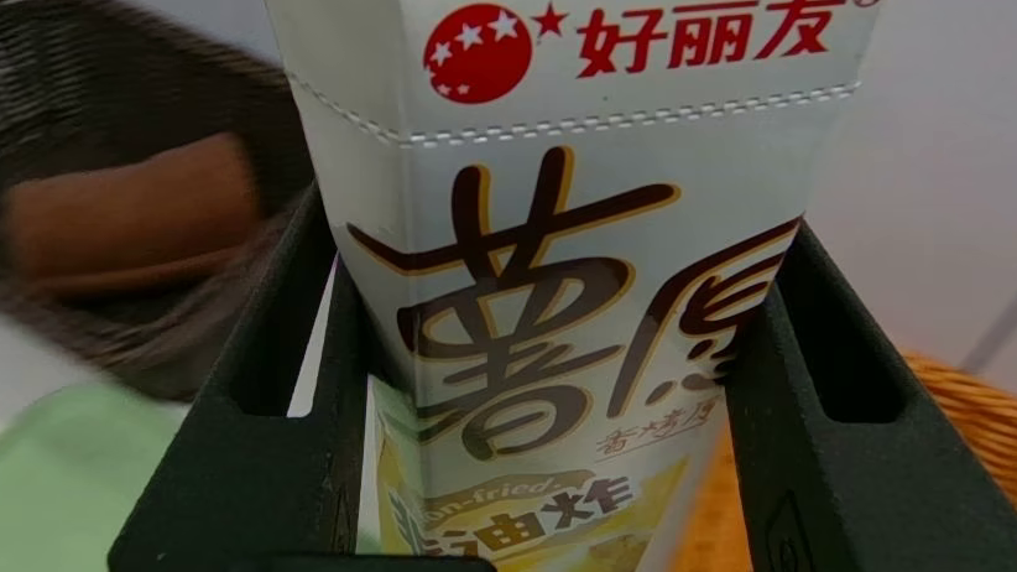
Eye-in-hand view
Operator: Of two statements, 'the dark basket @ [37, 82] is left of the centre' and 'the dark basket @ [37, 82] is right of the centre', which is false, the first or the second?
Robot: the second
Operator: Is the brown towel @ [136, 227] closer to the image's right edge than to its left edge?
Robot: no
